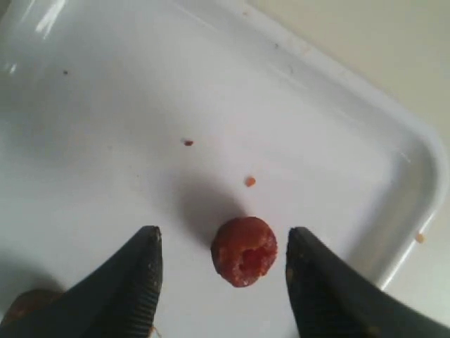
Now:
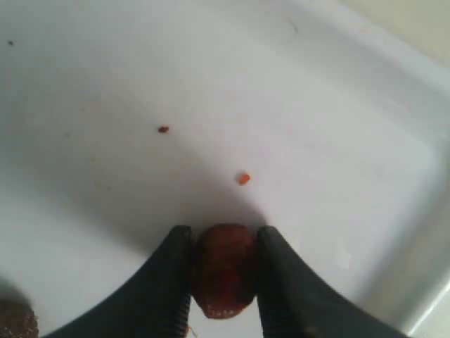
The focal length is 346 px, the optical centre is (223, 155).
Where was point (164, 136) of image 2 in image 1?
[189, 148]
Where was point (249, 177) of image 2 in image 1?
[254, 181]
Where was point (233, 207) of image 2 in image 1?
[242, 204]
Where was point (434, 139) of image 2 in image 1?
[387, 152]
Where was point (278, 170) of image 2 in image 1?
[276, 175]
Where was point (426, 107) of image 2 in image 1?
[381, 129]
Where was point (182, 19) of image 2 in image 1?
[206, 60]
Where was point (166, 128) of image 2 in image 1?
[192, 142]
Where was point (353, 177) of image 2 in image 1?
[331, 179]
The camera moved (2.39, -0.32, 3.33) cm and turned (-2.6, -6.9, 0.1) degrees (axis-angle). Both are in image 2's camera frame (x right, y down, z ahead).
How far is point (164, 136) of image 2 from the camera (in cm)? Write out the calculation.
Match in image 1: (189, 148)
Lens distortion: small
Corrected for the turn = (189, 148) rotated by (2.6, 6.9, -0.1) degrees = (231, 132)
Disparity in x = 231 - 164 = 67 px
Pixels from centre = 231 - 223 = 8 px
Depth = (focal length * move right - pixels from centre * move ahead) / disparity = (346 * 2.39 - 8 * 3.33) / 67 = (826.94 - 26.64) / 67 = 800.3 / 67 = 11.9 cm
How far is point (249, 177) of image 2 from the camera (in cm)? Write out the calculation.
Match in image 1: (254, 181)
Lens distortion: small
Corrected for the turn = (254, 181) rotated by (2.6, 6.9, -0.1) degrees = (297, 165)
Disparity in x = 297 - 249 = 48 px
Pixels from centre = 297 - 223 = 74 px
Depth = (focal length * move right - pixels from centre * move ahead) / disparity = (346 * 2.39 - 74 * 3.33) / 48 = (826.94 - 246.42) / 48 = 580.52 / 48 = 12.1 cm
